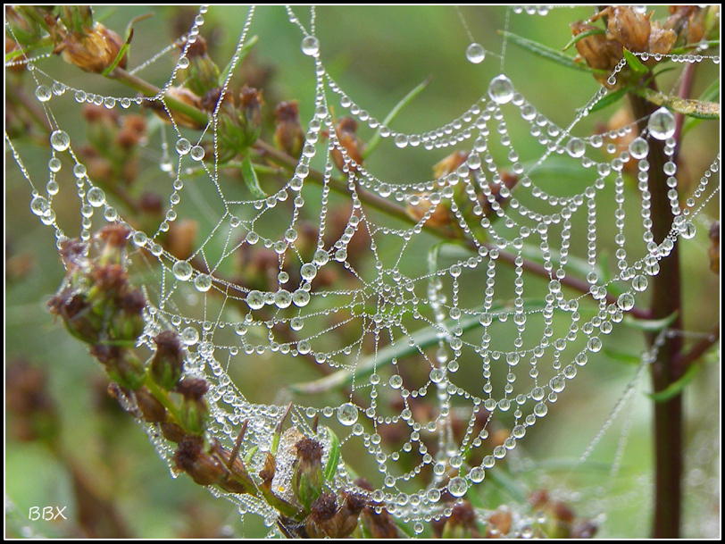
### Quick one: depth of the plant stem located at (666, 351)?
~14 centimetres

### what is distance of the spot at (395, 433) to the camera
~17 centimetres

### Which is at a greater distance from the camera, the spot at (7, 81) or the spot at (144, 380)?
the spot at (7, 81)

### how far away is the narrow leaf located at (551, 54) from the camera in this shot
~13 centimetres

### What's the range from the camera to the seed pod located at (308, 472)?
~12 centimetres

### Range to the spot at (412, 369)?
~19 centimetres

